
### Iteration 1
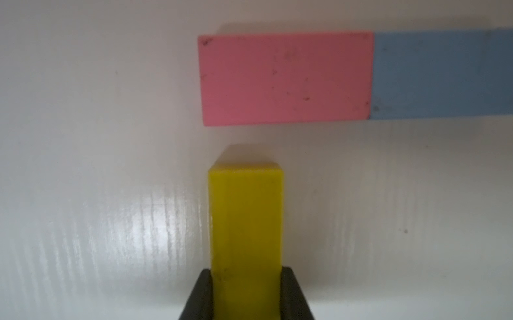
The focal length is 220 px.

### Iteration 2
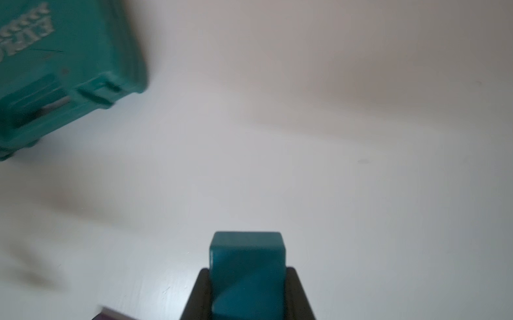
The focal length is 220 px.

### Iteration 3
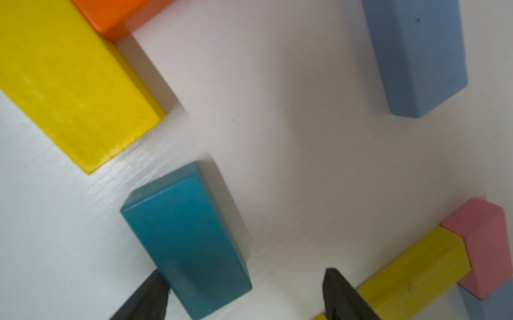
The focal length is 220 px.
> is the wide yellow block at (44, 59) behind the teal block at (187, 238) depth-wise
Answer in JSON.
{"result": false}
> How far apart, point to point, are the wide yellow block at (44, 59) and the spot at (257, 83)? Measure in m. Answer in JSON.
{"result_m": 0.071}
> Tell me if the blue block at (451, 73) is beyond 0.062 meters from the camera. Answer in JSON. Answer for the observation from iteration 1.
{"result": true}
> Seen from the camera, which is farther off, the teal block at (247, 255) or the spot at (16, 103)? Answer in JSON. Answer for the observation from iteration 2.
{"result": "spot at (16, 103)"}
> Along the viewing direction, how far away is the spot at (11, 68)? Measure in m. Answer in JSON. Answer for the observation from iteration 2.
{"result_m": 0.223}
